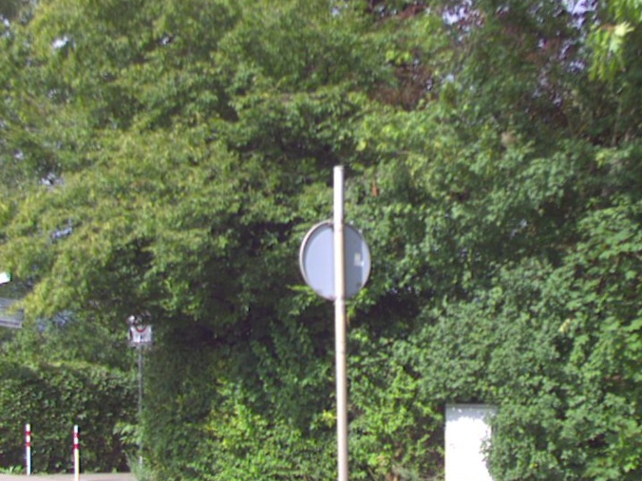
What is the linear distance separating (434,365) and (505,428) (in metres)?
1.30

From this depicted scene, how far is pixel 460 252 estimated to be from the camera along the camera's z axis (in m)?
11.1

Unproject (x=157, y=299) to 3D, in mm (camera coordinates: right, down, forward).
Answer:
(-2199, 774, 12643)

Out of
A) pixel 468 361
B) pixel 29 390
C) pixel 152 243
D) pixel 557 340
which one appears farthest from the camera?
pixel 29 390

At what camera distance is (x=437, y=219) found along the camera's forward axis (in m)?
10.8

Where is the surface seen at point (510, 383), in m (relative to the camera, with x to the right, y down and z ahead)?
(2.10, 1.56, 10.55)

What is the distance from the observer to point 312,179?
1229cm

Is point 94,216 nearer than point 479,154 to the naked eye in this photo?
No

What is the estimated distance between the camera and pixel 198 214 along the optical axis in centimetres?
1123

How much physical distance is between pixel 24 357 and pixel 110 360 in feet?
6.65

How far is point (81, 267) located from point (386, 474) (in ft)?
15.2

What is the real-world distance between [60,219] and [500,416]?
622 cm

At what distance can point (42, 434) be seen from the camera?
63.0ft

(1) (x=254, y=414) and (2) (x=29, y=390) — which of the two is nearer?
(1) (x=254, y=414)

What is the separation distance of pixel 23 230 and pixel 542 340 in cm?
689

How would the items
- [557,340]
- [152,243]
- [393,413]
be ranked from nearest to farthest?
[557,340], [393,413], [152,243]

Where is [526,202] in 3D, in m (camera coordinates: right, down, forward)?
(2.23, -0.38, 10.60)

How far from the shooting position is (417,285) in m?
12.3

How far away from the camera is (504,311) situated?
423 inches

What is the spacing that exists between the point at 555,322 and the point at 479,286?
108cm

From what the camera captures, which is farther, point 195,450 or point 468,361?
point 195,450

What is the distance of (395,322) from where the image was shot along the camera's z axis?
40.4ft

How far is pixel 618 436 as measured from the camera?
9.81 meters
